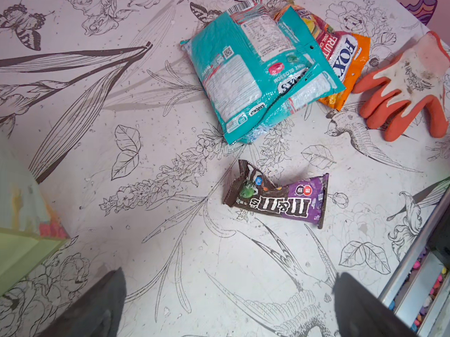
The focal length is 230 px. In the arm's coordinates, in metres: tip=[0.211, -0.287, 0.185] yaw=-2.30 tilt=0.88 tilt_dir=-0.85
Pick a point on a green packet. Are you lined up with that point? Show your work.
Green packet: at (263, 69)
Spot straight below the gripper: (200, 270)
Offset right in the picture: about 0.060 m
Offset up in the picture: about 0.203 m
Picture right, in the arm's axes = (cos(yaw), sin(yaw)) = (cos(-2.30), sin(-2.30)) = (-0.666, -0.746)
Picture up, in the arm's axes = (-sin(yaw), cos(yaw)) = (0.746, -0.666)
Move = offset right * picture right + offset up * picture up = 0.060 * (-0.666, -0.746) + 0.203 * (0.746, -0.666) = (0.111, -0.180) m
New position = tip + move = (0.211, -0.287) + (0.111, -0.180) = (0.322, -0.467) m
Distance to move = sqrt(0.111^2 + (-0.180)^2) = 0.211 m
Lined up (within 0.02 m)? 0.211 >= 0.02, so no
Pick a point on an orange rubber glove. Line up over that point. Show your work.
Orange rubber glove: at (411, 89)
Spot straight below the gripper: (200, 270)
Offset right in the picture: about 0.316 m
Offset up in the picture: about 0.235 m
Picture right, in the arm's axes = (cos(yaw), sin(yaw)) = (cos(-2.30), sin(-2.30)) = (-0.666, -0.746)
Picture up, in the arm's axes = (-sin(yaw), cos(yaw)) = (0.746, -0.666)
Move = offset right * picture right + offset up * picture up = 0.316 * (-0.666, -0.746) + 0.235 * (0.746, -0.666) = (-0.035, -0.392) m
New position = tip + move = (0.211, -0.287) + (-0.035, -0.392) = (0.176, -0.679) m
Distance to move = sqrt((-0.035)^2 + (-0.392)^2) = 0.394 m
Lined up already (within 0.02 m)? 0.394 >= 0.02, so no
